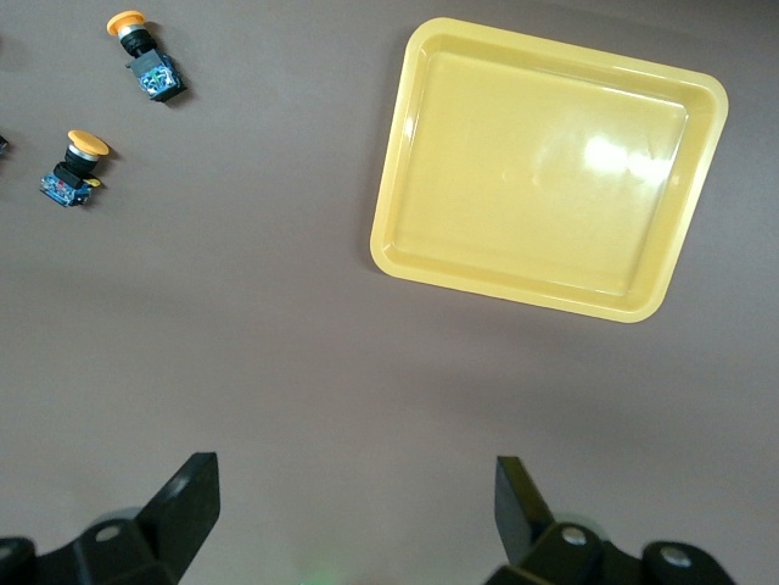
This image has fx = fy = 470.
1. The tray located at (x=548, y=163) — how much sideways and how much up or down to line up, in cm? Leave out the unit. Count right and down as positive.
[+18.6, -16.1]
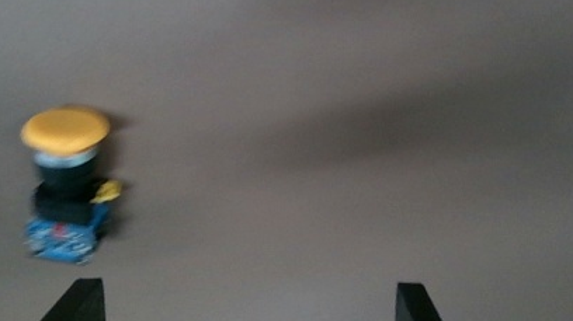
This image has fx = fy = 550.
2. The yellow button — how much sideways and how much up or down to line up, in cm? Leave out the unit. Use signs: + is right and down.
[-9.8, -3.4]
